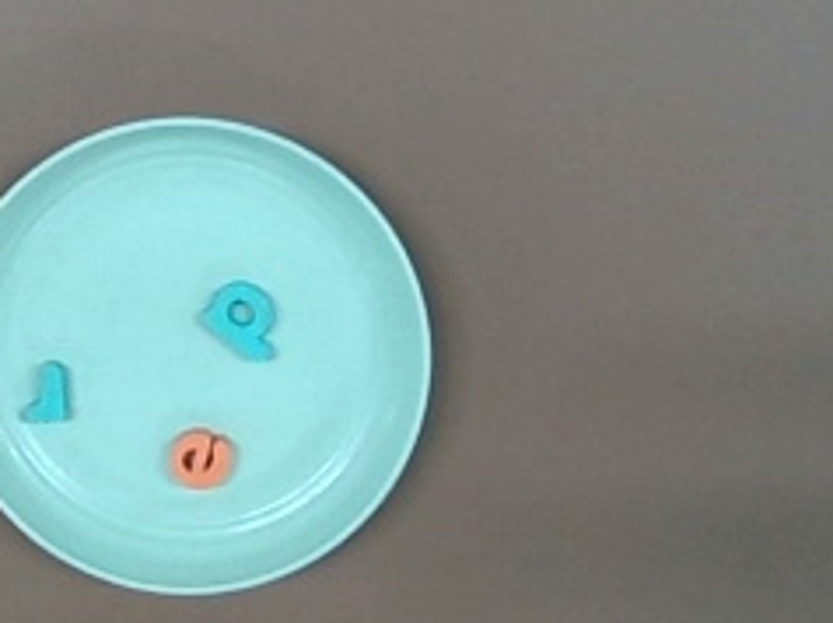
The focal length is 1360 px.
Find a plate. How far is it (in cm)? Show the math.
Position in the image: (187, 330)
Edges: (185, 120), (185, 593)
Size in the image = 593 − 120 = 473 px
True size ≈ 19.7 cm
Distance = focal length × true size / size in the image = 1360 × 19.7 / 473 = 56.6 cm
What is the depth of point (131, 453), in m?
0.576
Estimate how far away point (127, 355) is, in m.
0.570
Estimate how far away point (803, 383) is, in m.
0.569
